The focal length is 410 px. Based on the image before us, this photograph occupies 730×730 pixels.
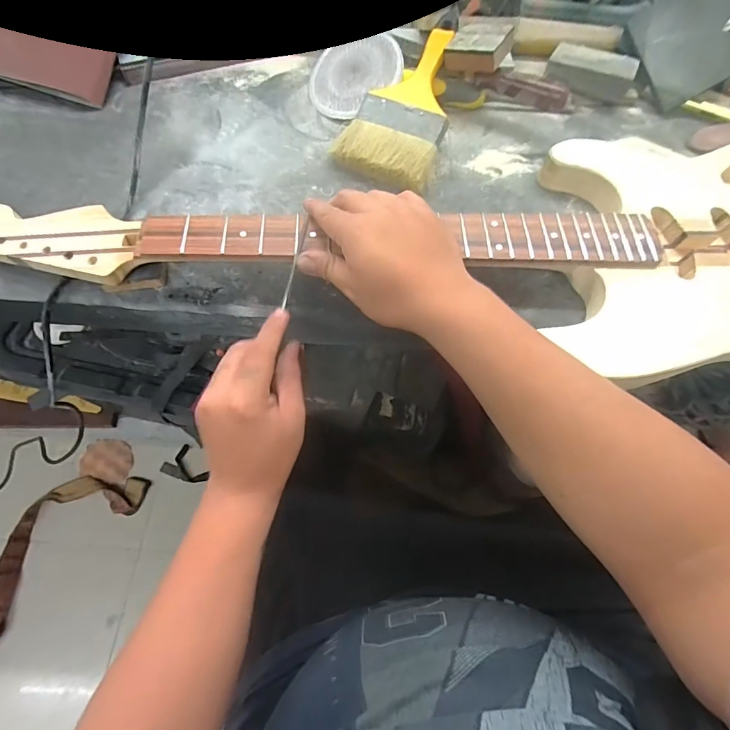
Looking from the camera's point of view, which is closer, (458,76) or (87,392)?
(458,76)

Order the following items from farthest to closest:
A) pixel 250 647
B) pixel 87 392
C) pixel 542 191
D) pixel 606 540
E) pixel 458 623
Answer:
pixel 87 392
pixel 542 191
pixel 250 647
pixel 458 623
pixel 606 540

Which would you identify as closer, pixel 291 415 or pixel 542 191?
pixel 291 415

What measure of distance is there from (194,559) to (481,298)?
11.81 inches

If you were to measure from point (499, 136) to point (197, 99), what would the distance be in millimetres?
369

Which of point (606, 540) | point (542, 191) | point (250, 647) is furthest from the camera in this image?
point (542, 191)

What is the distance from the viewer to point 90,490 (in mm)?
1008

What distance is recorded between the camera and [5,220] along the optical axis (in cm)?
38.5

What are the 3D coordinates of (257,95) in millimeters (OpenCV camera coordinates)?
(-133, -334, 514)

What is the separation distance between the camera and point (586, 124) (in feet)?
1.69

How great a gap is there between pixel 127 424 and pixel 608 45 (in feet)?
4.00

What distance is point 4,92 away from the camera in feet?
1.62

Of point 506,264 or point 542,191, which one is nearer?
point 506,264

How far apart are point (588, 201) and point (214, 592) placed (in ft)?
1.67

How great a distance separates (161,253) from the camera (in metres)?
0.36

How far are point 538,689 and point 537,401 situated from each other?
0.19 m

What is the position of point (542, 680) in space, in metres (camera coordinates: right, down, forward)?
(0.123, 0.218, 0.286)

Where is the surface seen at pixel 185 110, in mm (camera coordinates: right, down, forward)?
(-215, -304, 495)

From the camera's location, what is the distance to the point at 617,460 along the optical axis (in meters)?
0.27

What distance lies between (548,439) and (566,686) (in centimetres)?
17.0

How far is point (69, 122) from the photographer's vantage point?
480mm

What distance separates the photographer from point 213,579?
32.0 cm

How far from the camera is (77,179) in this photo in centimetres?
44.4
